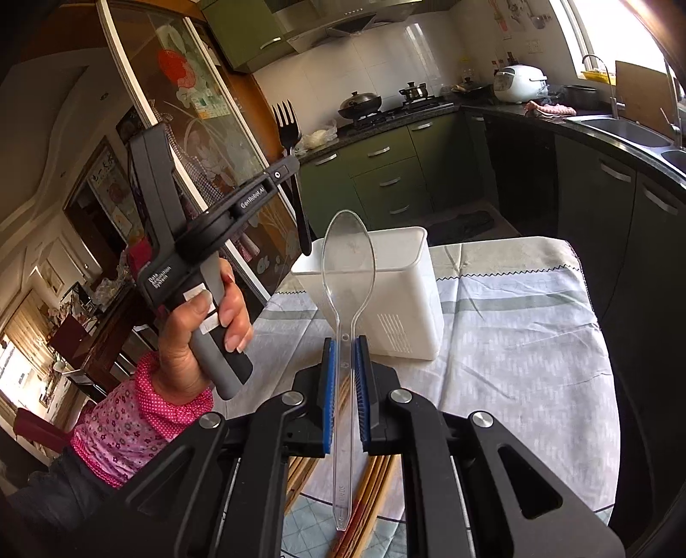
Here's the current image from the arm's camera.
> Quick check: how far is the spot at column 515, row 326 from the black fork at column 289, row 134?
34.4 centimetres.
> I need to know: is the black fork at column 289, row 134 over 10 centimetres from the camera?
Yes.
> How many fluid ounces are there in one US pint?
There are 16 US fluid ounces in one US pint.
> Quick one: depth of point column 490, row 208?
159.2 centimetres.
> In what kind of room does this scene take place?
The scene takes place in a kitchen.
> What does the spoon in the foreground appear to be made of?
The spoon appears to be made of clear plastic.
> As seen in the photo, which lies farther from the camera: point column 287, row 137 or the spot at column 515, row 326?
The spot at column 515, row 326.
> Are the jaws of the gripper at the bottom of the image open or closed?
Nearly closed, gripping an object.
